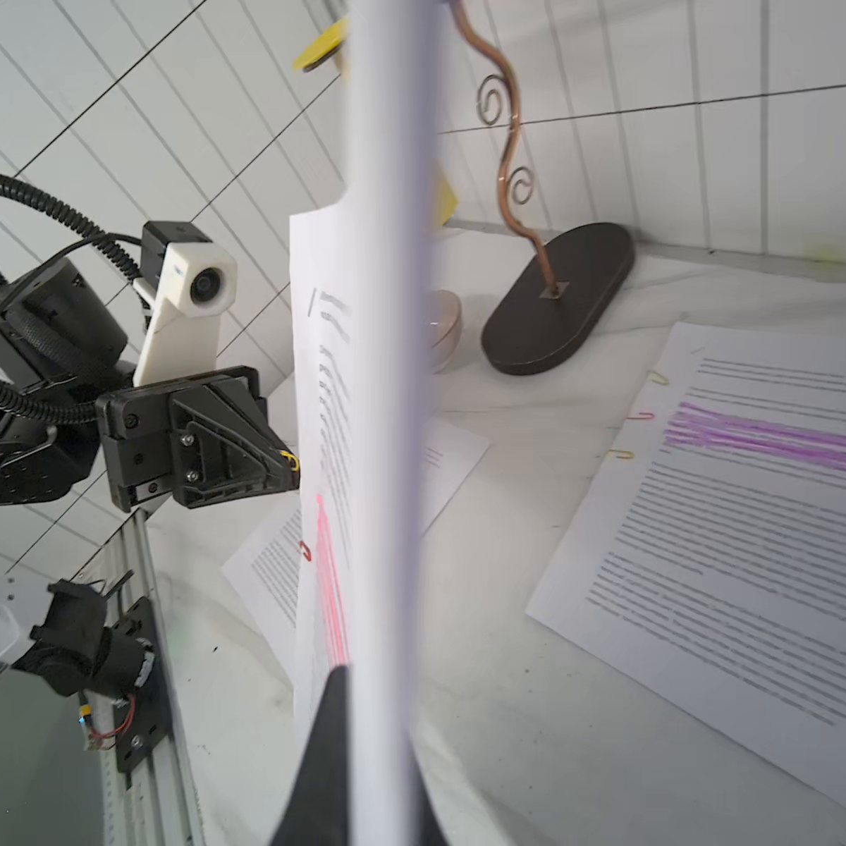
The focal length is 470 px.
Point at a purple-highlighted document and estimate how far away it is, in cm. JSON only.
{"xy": [782, 557], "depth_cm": 31.5}
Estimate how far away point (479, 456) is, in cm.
49.9
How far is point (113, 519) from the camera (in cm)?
80.9
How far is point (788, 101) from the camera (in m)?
0.374
